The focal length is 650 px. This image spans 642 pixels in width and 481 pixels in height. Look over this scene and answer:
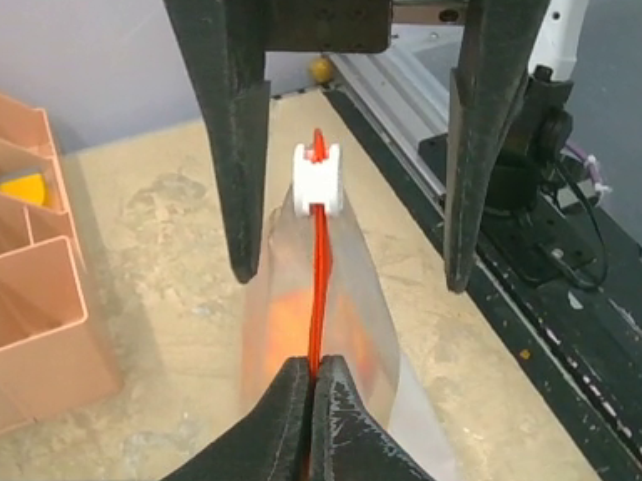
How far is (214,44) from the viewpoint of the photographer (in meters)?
0.151

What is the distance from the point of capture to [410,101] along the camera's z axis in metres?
0.710

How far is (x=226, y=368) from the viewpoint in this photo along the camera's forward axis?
497 mm

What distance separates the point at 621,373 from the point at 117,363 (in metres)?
0.376

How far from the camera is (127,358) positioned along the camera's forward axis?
0.507 metres

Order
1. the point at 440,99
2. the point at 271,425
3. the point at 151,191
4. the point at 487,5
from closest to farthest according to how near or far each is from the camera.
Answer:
the point at 271,425 → the point at 487,5 → the point at 151,191 → the point at 440,99

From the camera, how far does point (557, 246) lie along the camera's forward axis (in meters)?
0.547

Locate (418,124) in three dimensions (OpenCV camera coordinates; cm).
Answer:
(10.3, -12.2, 68.3)

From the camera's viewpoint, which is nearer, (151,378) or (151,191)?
(151,378)

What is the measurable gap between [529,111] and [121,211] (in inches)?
14.79

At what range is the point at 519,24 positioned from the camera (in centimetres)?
14.4

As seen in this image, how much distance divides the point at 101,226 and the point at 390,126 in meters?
0.305

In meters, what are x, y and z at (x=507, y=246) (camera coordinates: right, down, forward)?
(0.160, 0.005, 0.552)

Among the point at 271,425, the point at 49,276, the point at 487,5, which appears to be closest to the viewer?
the point at 271,425

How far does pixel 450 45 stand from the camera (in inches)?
30.68

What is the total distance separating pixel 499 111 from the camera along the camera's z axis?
0.152m

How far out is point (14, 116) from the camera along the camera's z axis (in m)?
0.643

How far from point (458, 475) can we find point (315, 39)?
0.324m

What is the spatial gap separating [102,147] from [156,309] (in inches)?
9.18

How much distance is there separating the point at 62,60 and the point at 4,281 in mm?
283

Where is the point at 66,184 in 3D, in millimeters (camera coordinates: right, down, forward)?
(-227, -50, 592)

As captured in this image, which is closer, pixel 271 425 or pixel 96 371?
pixel 271 425

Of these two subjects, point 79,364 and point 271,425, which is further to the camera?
point 79,364
